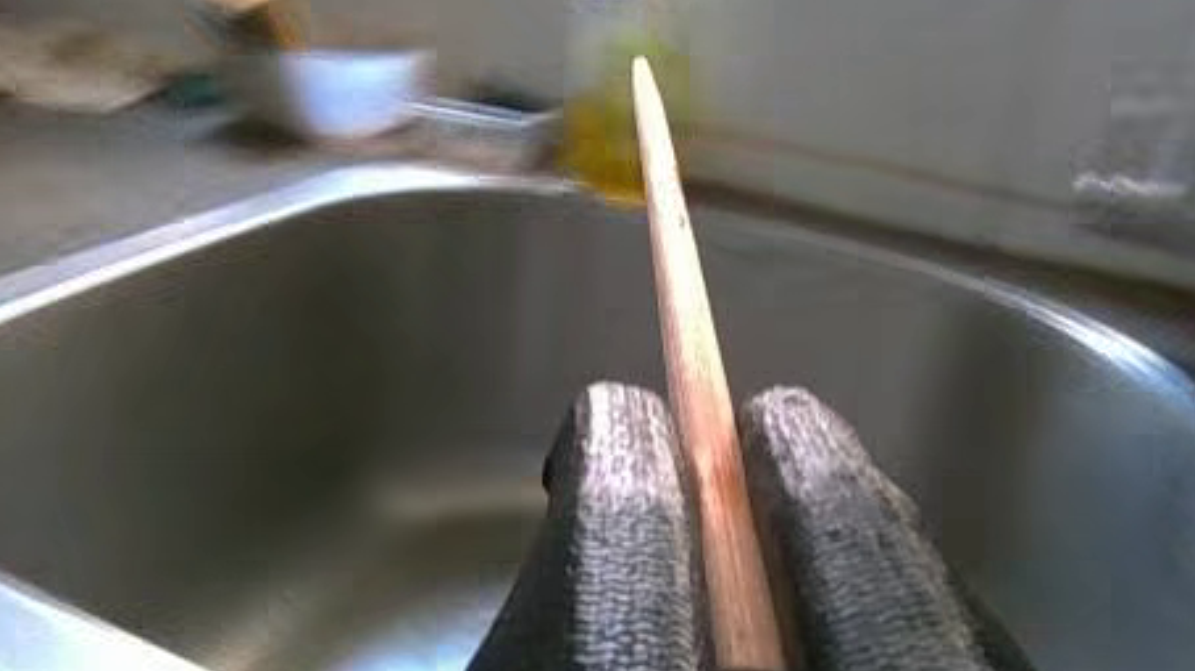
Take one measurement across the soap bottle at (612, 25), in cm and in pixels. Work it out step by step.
Physical span ≈ 6.8 cm
Edge pixels: (571, 22), (686, 33)
Span in pixels = √((686 − 571)² + (33 − 22)²) = 116 px
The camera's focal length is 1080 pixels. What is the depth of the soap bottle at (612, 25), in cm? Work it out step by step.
Depth = focal length × physical span / span in pixels = 1080 × 6.8 / 116 = 63.3 cm
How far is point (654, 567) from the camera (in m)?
0.069
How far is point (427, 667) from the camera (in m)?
0.533
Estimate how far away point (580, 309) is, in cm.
63.6
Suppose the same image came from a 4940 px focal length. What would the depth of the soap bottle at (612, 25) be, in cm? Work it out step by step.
Depth = focal length × physical span / span in pixels = 4940 × 6.8 / 116 = 289.6 cm
